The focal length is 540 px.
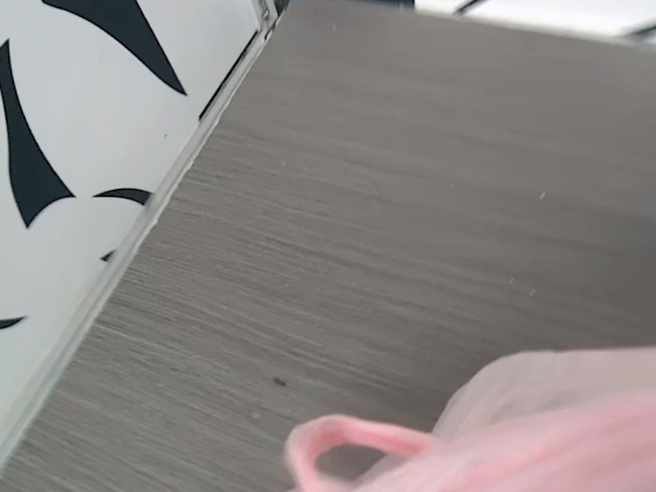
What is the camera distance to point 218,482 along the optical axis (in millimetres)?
318

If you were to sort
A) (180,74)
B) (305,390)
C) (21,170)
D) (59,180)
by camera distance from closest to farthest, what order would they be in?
(305,390), (21,170), (59,180), (180,74)

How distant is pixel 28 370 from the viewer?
1.452 feet

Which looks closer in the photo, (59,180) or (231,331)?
(231,331)

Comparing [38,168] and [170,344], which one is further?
[38,168]

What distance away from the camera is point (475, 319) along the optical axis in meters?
0.334

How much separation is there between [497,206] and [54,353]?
35.7 cm

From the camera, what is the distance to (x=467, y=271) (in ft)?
1.157

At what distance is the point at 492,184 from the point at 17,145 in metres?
0.334

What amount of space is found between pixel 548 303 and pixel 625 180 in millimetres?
107

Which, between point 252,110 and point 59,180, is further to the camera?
point 252,110

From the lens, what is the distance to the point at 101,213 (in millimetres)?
475

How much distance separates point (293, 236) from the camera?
1.300 ft

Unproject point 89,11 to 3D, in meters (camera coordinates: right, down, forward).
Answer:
(-0.172, -0.159, 0.424)

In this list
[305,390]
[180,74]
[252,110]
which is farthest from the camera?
[180,74]

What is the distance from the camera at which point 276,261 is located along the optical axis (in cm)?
38.8

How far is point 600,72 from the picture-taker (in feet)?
1.361

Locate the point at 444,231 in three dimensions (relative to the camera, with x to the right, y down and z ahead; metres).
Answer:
(0.083, -0.008, 0.372)

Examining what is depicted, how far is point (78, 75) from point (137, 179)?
10.0 cm

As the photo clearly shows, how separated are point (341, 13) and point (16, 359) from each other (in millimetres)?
386

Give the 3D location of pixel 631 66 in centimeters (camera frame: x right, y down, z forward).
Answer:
(23.9, -13.1, 41.2)

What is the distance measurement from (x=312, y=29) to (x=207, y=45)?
4.26 inches

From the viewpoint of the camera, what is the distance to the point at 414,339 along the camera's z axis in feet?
1.102
